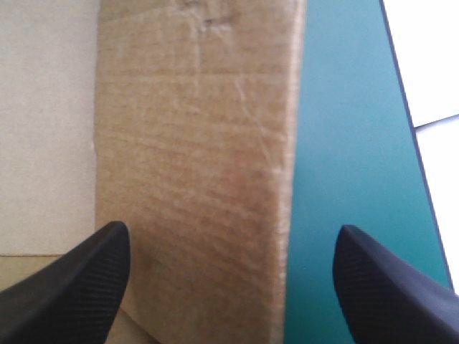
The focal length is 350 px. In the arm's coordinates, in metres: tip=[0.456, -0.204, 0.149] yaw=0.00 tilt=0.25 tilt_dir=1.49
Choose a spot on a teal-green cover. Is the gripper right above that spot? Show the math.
Teal-green cover: pixel (341, 109)
Going straight down, the gripper lands at: (227, 199)
Error right in the picture ≈ 0.060 m
Error up in the picture ≈ 0.050 m
Picture right, in the arm's axes = (cos(yaw), sin(yaw)) = (cos(0.00), sin(0.00)) = (1.000, 0.000)
Picture up, in the arm's axes = (-sin(yaw), cos(yaw)) = (0.000, 1.000)
Move = error right * picture right + error up * picture up = 0.060 * (1.000, 0.000) + 0.050 * (0.000, 1.000) = (0.060, 0.050) m
Target = tip + move = (0.456, -0.204) + (0.060, 0.050) = (0.516, -0.154) m
Distance to move = sqrt(0.060^2 + 0.050^2) = 0.078 m
Lined up (within 0.02 m)? 0.078 >= 0.02, so no
